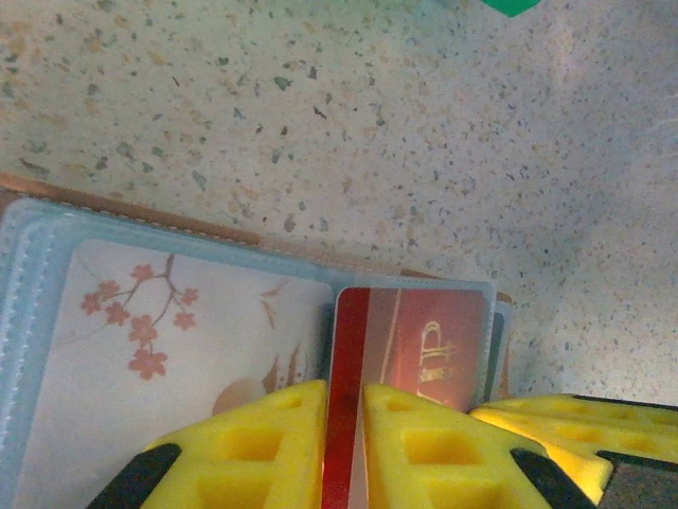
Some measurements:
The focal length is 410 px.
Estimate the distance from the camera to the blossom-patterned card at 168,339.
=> 0.078 m
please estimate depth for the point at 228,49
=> 0.092 m
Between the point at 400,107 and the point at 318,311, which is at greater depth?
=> The point at 400,107
